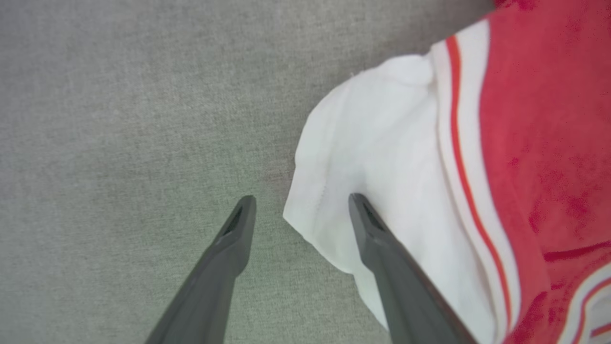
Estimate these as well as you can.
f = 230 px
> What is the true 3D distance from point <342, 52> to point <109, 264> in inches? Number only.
7.0
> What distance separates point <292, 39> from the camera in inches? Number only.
4.7
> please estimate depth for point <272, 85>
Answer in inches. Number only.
4.8
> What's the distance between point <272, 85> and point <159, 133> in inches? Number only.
2.6
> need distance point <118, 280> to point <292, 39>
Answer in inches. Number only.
6.7
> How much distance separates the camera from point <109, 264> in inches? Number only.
5.3
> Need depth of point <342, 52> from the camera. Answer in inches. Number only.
4.7
